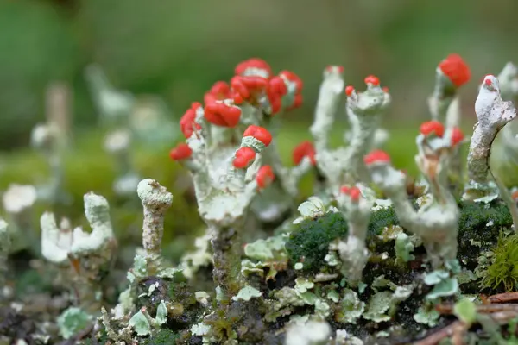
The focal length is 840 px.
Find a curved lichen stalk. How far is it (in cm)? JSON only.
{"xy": [226, 193], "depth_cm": 7.5}
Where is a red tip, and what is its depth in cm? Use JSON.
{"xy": [252, 65], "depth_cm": 9.1}
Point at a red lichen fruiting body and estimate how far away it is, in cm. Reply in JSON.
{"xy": [222, 114], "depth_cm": 8.2}
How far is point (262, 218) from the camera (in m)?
0.10
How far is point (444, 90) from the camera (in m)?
0.09
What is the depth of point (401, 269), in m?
0.08
